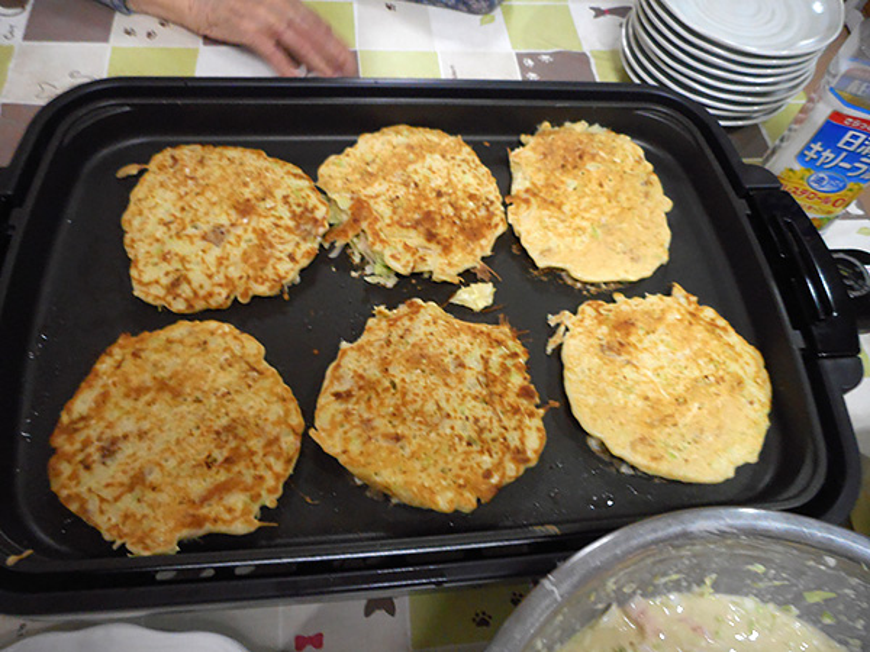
I'd like the distance from the camera to the okonomiyaki pancake at (176, 438). Roughly is fine. Answer in a sentence. The camera is 44 cm from the okonomiyaki pancake at (176, 438).
Which is farther away in this picture, the white ceramic plate at (711, 78) or the griddle handle at (806, 274)? Answer in a sentence. The more distant is the white ceramic plate.
distance from camera to point (271, 336)? Roughly is fine. Tell me briefly. Estimated at 49 cm.
What's the distance to point (193, 55) from the camera position? Roughly is fine. Tell me briefly. Depth: 61 cm.
